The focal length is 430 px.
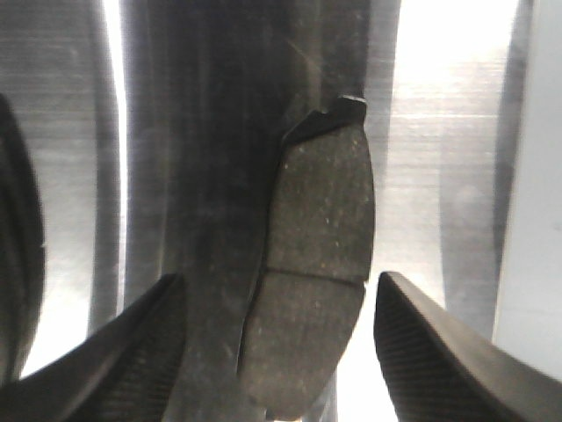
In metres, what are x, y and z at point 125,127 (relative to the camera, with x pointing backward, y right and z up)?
(-0.145, -0.052, 0.023)

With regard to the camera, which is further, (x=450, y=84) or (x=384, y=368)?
(x=450, y=84)

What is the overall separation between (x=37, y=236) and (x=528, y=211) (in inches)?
6.76

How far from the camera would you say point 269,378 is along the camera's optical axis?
0.15 m

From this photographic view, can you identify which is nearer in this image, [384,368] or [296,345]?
[384,368]

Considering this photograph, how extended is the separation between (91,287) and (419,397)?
12.0 cm

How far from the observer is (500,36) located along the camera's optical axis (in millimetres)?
139

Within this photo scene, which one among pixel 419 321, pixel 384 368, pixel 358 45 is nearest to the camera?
pixel 419 321

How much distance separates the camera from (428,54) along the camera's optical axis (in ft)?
0.46

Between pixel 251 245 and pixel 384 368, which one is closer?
pixel 384 368

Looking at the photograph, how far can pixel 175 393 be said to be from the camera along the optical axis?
0.561 feet

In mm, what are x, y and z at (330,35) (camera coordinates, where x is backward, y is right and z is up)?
(-139, 16, 51)

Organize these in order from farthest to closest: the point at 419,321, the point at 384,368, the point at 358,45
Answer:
1. the point at 358,45
2. the point at 384,368
3. the point at 419,321

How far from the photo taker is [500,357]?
7.4 centimetres

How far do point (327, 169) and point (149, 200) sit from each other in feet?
0.21

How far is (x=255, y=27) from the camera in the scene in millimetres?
138

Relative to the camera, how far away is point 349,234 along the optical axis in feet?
0.46

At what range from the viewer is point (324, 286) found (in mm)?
144

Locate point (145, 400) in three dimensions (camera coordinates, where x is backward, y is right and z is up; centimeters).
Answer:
(-8.5, -2.6, -3.9)

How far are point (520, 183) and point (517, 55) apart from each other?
0.04m

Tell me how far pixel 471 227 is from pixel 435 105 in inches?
1.76

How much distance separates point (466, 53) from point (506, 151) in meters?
0.04

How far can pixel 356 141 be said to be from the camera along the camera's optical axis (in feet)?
0.43
